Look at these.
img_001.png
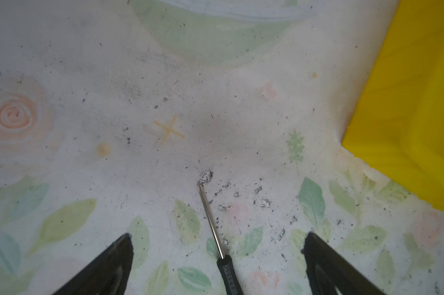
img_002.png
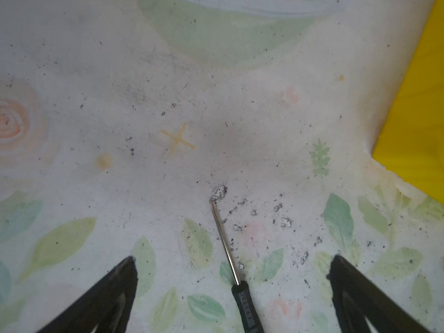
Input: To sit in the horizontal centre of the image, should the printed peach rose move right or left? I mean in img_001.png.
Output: right
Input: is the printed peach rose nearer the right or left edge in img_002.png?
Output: left
